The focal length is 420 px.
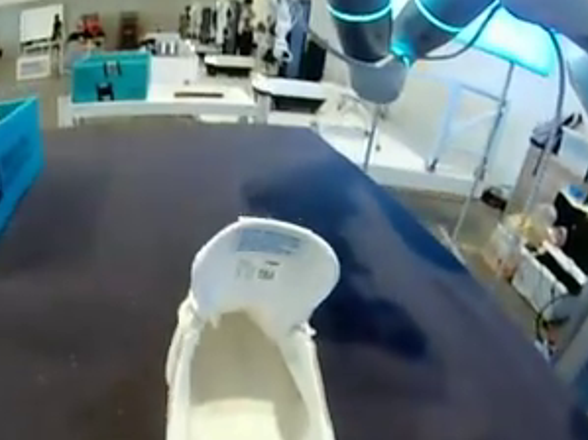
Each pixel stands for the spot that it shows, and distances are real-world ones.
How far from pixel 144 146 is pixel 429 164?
2784 mm

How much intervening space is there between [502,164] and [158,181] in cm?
331.8

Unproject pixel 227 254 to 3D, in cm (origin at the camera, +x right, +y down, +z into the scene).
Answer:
(-3.2, 1.6, 20.0)

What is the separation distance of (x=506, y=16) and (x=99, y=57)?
1.82 metres

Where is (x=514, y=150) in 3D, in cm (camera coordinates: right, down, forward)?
(182.3, -68.0, 312.8)

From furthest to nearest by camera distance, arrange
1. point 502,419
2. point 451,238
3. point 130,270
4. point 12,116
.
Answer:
point 451,238
point 12,116
point 130,270
point 502,419

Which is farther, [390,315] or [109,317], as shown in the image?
[390,315]

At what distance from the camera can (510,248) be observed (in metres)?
2.22

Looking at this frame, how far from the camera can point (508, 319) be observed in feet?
1.56

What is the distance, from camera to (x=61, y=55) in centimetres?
565.5

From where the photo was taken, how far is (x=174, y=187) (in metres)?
0.64

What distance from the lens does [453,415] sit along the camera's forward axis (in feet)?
1.05

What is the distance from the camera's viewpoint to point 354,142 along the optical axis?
341.5 centimetres

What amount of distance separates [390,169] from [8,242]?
9.155 ft

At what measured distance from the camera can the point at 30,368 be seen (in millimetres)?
283

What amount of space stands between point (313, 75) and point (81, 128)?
128.12 inches

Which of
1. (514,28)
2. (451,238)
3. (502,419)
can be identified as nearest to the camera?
(502,419)

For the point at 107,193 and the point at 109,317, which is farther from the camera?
the point at 107,193

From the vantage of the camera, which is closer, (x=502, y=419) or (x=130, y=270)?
(x=502, y=419)

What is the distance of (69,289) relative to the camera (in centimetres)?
38.3

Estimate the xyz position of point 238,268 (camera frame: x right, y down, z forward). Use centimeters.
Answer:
(-2.8, 2.4, 20.7)

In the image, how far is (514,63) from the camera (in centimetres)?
181.2

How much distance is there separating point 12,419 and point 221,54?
556.9 cm
